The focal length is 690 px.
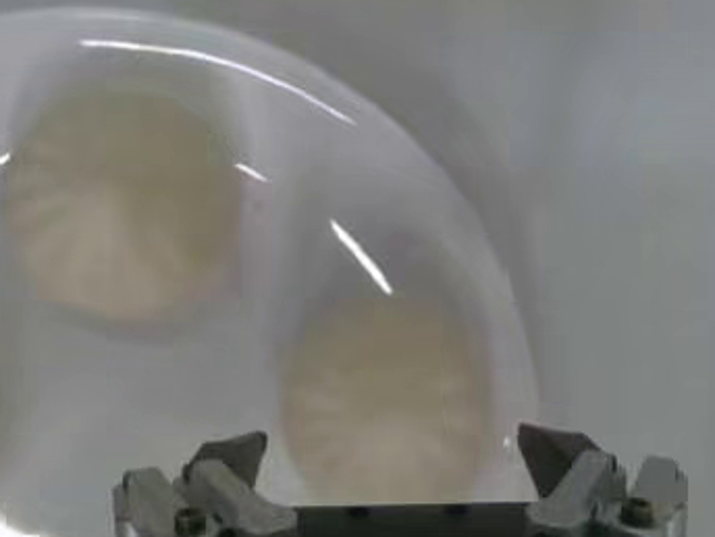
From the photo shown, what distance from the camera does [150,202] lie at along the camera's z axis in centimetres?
26.7

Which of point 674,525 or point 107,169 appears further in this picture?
point 107,169

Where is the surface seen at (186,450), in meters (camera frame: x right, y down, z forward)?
(-0.066, 0.071, 0.265)

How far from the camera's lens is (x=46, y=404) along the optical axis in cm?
25.9

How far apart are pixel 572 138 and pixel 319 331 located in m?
0.145

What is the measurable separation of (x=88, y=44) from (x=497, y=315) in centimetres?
18.8

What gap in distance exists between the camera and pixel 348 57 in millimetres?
298

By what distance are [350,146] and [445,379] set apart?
10.1 cm

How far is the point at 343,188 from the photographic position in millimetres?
277

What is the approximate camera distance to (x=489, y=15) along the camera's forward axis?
0.310 meters

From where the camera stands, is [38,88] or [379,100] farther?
[379,100]

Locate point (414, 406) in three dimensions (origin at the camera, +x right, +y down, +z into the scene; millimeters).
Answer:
(23, 56, 276)

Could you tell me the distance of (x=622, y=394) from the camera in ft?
0.976

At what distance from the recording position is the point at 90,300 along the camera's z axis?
0.264 m

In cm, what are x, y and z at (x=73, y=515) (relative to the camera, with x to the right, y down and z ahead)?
(-10.7, 9.3, 25.6)

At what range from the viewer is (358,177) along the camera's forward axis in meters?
0.276

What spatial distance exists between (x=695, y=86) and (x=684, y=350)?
4.92 inches

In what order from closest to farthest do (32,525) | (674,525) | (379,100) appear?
1. (674,525)
2. (32,525)
3. (379,100)

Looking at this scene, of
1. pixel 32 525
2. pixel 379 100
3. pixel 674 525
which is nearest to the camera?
pixel 674 525

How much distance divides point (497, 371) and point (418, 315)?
0.040 m

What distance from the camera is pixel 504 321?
27.7 centimetres

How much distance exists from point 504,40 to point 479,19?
0.57 inches

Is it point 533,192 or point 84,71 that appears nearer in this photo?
point 84,71
